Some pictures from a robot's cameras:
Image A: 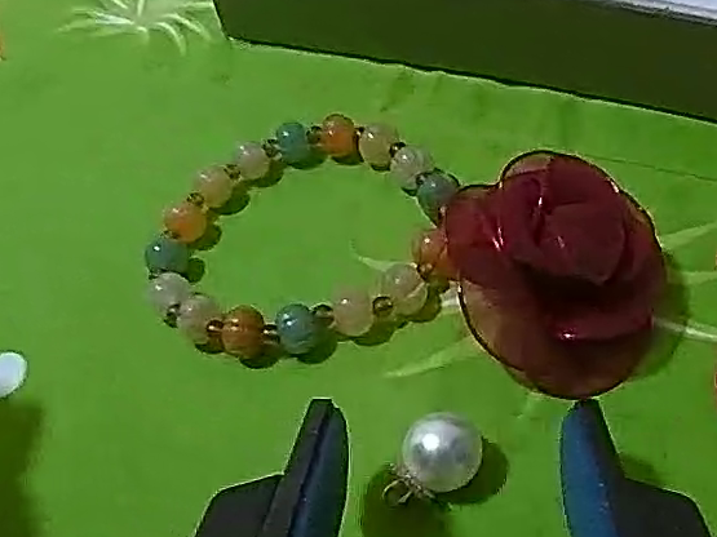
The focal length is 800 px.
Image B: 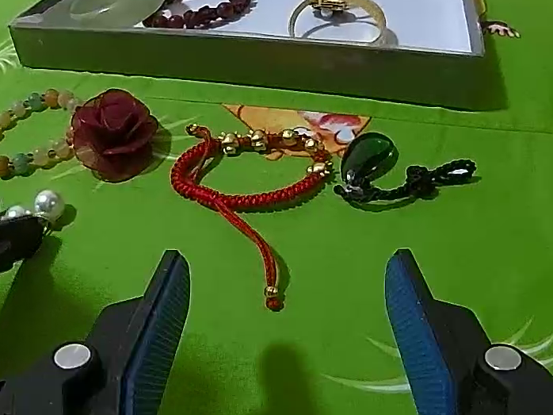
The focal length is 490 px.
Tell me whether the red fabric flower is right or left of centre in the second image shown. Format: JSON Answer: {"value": "left"}
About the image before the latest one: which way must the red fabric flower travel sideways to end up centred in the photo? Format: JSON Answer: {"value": "left"}
